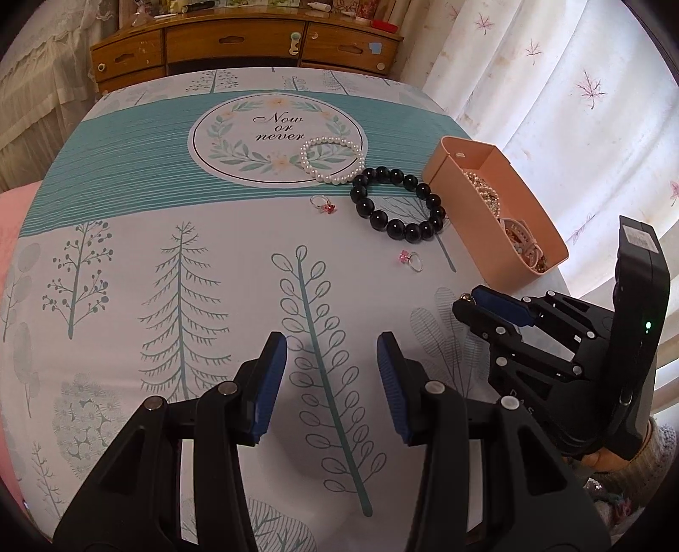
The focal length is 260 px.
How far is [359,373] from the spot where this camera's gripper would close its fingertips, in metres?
0.043

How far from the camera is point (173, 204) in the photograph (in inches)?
7.26

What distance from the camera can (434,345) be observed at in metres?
0.173

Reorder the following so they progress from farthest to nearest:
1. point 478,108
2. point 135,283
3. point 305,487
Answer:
point 478,108
point 135,283
point 305,487

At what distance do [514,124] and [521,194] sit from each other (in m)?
0.328

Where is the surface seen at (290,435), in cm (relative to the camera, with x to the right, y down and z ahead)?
(-2.4, 9.7, 12.7)

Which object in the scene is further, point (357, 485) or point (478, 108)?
point (478, 108)

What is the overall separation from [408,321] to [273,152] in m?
0.198

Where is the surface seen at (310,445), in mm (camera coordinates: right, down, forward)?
(-13, 103, 126)

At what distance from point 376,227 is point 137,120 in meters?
0.340

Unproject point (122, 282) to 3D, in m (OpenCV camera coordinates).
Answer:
(-0.152, 0.011, 0.144)

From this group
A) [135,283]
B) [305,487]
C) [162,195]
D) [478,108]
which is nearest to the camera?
[305,487]

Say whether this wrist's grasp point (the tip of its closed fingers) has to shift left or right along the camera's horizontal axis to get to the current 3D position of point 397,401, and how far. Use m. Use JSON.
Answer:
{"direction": "right", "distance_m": 0.022}

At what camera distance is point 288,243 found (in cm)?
18.9

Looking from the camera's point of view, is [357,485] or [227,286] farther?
[227,286]

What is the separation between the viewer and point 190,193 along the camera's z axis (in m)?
0.193

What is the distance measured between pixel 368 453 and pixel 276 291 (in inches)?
4.77

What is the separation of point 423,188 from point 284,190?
0.442 ft

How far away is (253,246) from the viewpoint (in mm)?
181

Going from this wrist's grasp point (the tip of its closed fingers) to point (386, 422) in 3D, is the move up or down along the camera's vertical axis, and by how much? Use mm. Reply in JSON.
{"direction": "down", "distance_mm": 63}

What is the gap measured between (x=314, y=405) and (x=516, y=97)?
663mm

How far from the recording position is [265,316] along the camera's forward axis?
0.159m

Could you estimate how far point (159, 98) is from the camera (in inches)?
10.52

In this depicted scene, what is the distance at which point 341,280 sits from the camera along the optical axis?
0.184m

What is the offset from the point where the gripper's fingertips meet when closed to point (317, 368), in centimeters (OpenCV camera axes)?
(-0.9, 2.7, 1.9)

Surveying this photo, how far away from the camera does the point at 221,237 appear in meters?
0.179
